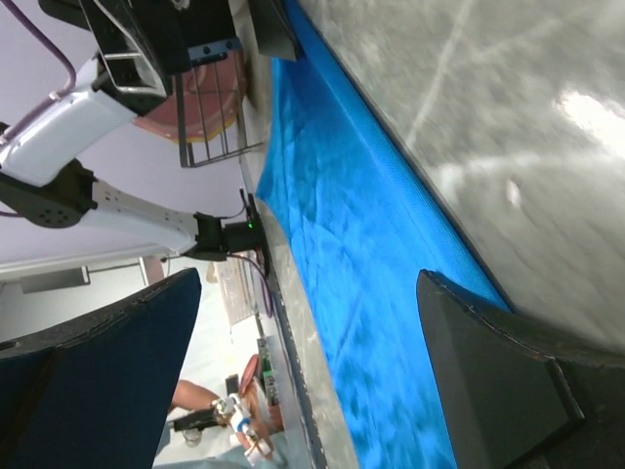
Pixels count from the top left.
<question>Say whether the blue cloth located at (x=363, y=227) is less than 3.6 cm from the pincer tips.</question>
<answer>Nope</answer>
